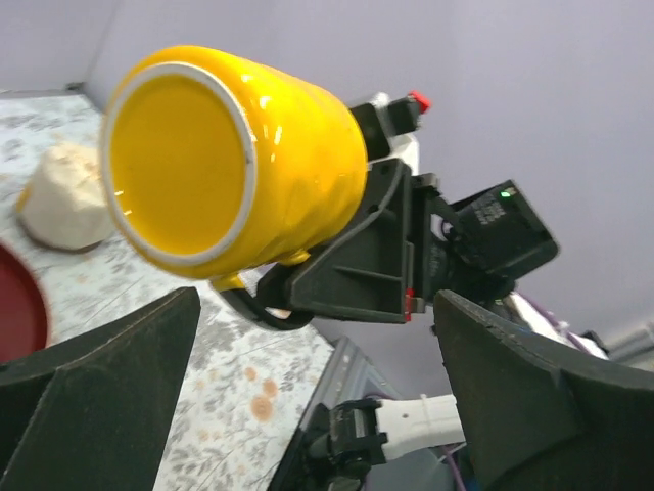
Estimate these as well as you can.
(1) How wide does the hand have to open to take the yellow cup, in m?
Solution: about 0.106 meters
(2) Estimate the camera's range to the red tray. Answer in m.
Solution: about 0.461 meters
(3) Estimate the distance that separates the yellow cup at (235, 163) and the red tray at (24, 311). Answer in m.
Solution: about 0.472 meters
